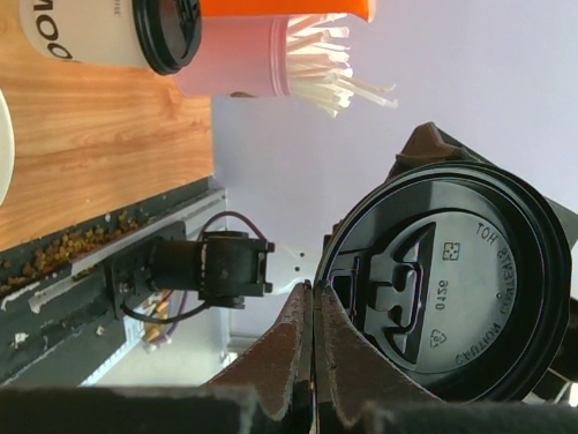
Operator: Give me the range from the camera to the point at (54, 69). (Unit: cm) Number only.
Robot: 44.7
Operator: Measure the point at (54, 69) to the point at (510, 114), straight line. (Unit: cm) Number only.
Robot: 67.2
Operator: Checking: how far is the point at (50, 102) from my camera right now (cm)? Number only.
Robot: 44.1
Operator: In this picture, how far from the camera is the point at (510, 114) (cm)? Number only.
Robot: 80.3
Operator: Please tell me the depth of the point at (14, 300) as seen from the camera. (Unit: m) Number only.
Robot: 0.405
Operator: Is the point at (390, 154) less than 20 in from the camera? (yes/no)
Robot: No
